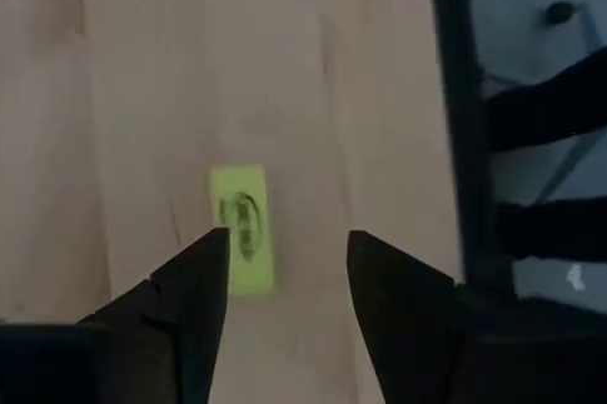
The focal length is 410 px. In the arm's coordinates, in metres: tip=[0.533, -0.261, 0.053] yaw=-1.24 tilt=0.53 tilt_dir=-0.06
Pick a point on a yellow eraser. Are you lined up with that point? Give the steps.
Yellow eraser: pixel (240, 230)
Going straight down, the gripper lands at: (254, 248)
Error right in the image ≈ -0.006 m
Error up in the image ≈ 0.006 m
Image right, in the arm's axes = (cos(yaw), sin(yaw)) = (cos(-1.24), sin(-1.24)) = (0.325, -0.946)
Image up, in the arm's axes = (-sin(yaw), cos(yaw)) = (0.946, 0.325)
Move = error right × image right + error up × image up = -0.006 × (0.325, -0.946) + 0.006 × (0.946, 0.325) = (0.004, 0.008) m
New position = tip + move = (0.533, -0.261) + (0.004, 0.008) = (0.537, -0.253) m
Distance to move = √(0.004² + 0.008²) = 0.009 m
Lined up (within 0.02 m)? 0.009 < 0.02, so yes
